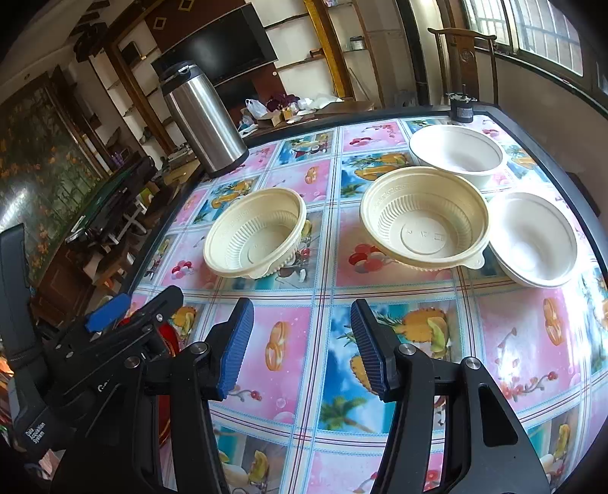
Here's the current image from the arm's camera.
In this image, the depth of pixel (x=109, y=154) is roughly 2.25 metres.
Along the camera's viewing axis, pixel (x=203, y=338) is 0.26 metres out.
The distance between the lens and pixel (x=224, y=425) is 0.18 metres.
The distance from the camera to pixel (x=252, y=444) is 0.16 metres.
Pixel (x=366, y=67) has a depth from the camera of 1.57 metres.
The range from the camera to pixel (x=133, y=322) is 0.11 metres.
